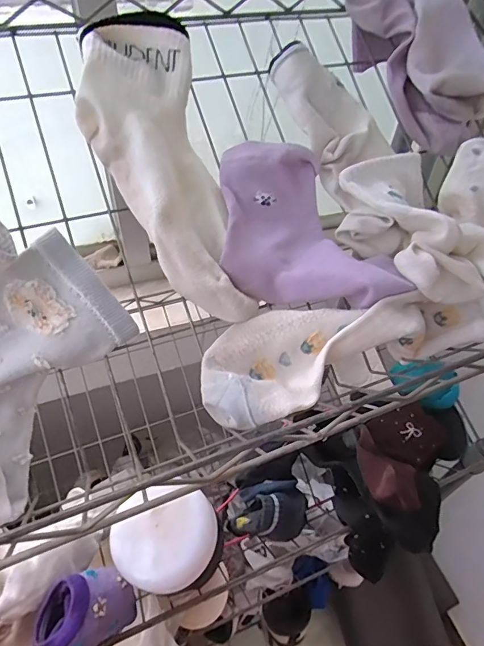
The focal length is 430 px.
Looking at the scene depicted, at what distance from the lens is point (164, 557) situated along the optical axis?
0.422 meters

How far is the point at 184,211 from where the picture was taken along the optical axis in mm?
303

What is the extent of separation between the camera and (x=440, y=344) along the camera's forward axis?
335mm

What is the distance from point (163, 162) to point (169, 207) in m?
0.036

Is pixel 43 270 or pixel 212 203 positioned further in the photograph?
pixel 212 203

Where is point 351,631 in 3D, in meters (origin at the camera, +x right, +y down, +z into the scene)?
(0.293, 0.822, 1.134)

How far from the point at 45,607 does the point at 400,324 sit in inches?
15.90

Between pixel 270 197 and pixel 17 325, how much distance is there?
0.659 feet

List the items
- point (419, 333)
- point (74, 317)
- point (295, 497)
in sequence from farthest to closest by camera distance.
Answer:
point (295, 497)
point (419, 333)
point (74, 317)

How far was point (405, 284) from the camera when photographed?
0.298 meters

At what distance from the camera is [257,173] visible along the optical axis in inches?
12.82

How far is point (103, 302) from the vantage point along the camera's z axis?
0.287 metres

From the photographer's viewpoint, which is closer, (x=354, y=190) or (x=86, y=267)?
(x=86, y=267)

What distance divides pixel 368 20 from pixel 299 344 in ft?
1.021

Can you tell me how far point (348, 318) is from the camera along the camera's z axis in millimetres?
302

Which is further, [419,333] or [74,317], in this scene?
[419,333]

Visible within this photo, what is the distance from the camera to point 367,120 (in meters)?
0.358

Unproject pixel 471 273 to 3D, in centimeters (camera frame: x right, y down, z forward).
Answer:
(16.8, -3.6, 31.1)

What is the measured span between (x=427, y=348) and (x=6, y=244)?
312 mm

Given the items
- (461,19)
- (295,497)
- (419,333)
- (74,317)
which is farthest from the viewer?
(295,497)

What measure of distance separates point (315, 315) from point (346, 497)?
31.2 centimetres

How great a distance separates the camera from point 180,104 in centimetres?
31.8

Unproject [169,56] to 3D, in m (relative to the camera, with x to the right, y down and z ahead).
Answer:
(-0.054, -0.199, 0.318)
